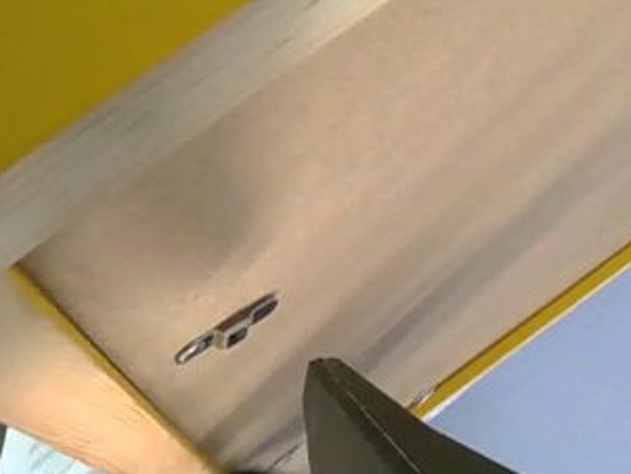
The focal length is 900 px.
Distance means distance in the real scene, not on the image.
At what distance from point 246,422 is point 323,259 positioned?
95 mm

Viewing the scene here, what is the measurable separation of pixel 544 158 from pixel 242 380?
9.9 centimetres

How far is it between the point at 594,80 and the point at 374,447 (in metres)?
0.140

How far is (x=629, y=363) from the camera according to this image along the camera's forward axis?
0.776m

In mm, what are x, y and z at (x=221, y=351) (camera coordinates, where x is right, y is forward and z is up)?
(-22, 203, -26)

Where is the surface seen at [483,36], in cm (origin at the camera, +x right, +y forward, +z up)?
(2.7, 15.9, 3.4)

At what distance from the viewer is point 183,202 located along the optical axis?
13.1 centimetres

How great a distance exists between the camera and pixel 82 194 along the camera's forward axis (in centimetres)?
9.1

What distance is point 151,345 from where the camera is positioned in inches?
6.68

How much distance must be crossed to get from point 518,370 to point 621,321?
0.303 feet

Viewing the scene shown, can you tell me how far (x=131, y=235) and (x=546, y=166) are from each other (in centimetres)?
15.7

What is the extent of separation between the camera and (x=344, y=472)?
126 millimetres

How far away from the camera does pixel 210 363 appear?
20.3 cm

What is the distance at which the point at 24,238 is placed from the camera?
90 mm

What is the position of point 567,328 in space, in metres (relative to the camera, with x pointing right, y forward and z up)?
(0.204, 0.795, -0.077)

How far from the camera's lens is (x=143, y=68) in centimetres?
7.9

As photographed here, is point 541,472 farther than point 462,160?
Yes

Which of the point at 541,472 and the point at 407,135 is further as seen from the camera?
the point at 541,472

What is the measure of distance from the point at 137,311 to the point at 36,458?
0.072m

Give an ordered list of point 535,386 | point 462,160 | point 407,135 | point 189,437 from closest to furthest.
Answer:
1. point 407,135
2. point 462,160
3. point 189,437
4. point 535,386

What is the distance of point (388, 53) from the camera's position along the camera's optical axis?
0.139 meters

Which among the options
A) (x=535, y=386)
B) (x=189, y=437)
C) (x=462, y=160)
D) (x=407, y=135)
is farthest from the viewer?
(x=535, y=386)
